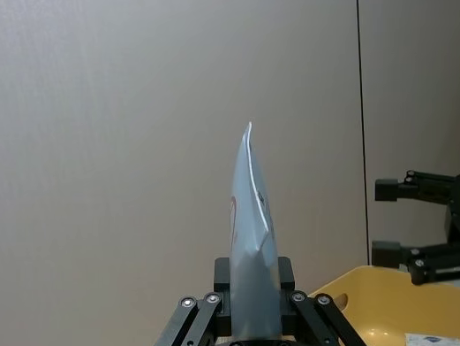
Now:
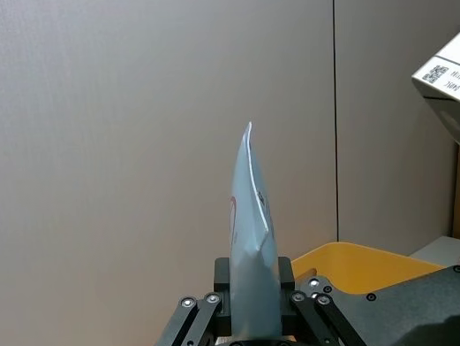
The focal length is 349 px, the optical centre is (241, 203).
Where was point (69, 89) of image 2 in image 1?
[99, 132]
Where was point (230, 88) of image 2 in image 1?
[257, 119]
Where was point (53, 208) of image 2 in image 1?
[85, 249]
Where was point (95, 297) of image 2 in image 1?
[127, 335]
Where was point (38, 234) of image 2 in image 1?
[71, 275]
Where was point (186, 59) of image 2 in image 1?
[212, 93]
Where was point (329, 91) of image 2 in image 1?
[356, 113]
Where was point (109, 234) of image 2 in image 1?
[140, 271]
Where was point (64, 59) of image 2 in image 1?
[94, 104]
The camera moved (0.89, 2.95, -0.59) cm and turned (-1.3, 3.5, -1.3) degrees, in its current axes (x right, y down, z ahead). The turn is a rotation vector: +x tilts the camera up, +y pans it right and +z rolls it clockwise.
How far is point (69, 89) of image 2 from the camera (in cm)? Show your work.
In image 1: (99, 132)
Lens distortion: small
Corrected for the turn = (99, 132) rotated by (1.3, -3.5, 1.3) degrees = (74, 118)
Shift in y = 118 - 89 = 29 px
Pixels from centre = 118 - 203 = -85 px
Depth = (focal length * move down - pixels from centre * move ahead) / shift = (349 * 2.95 - (-85) * (-0.59)) / 29 = (1029.55 - 50.15) / 29 = 979.4 / 29 = 33.8 cm
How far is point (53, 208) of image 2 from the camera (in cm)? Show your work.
In image 1: (85, 249)
Lens distortion: small
Corrected for the turn = (85, 249) rotated by (1.3, -3.5, 1.3) degrees = (58, 238)
Shift in y = 238 - 208 = 30 px
Pixels from centre = 238 - 203 = 35 px
Depth = (focal length * move down - pixels from centre * move ahead) / shift = (349 * 2.95 - 35 * (-0.59)) / 30 = (1029.55 - (-20.65)) / 30 = 1050.2 / 30 = 35.0 cm
